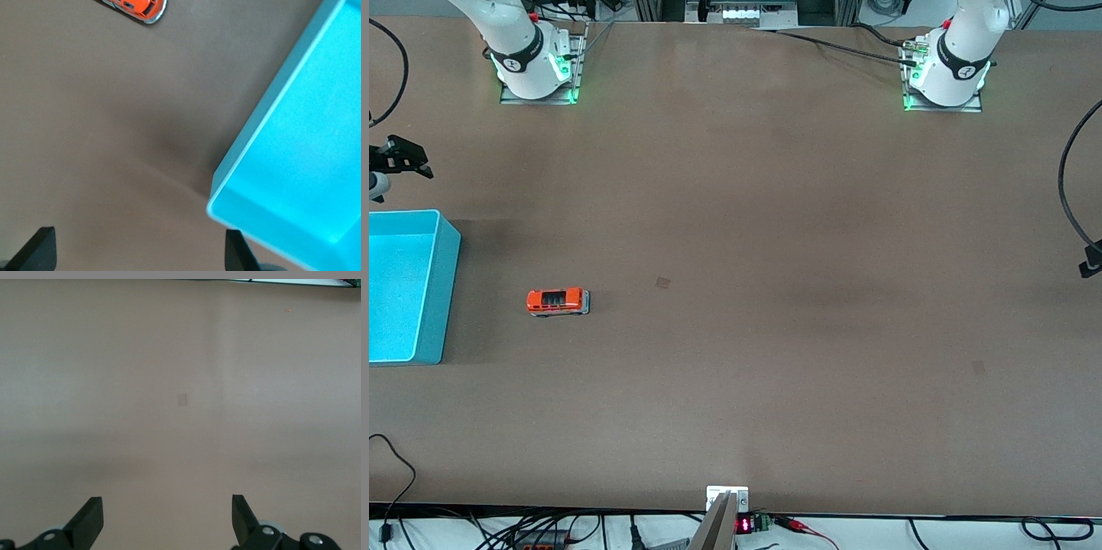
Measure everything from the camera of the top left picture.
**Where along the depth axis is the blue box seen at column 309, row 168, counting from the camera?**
43.6 cm

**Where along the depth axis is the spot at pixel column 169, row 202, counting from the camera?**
46.7 cm

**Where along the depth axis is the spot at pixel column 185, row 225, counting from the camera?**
47.6 cm

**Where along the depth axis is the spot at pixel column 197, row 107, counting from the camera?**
42.7 cm

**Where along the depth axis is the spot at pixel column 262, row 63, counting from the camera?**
40.6 cm

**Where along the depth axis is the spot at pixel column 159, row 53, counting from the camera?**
41.3 cm

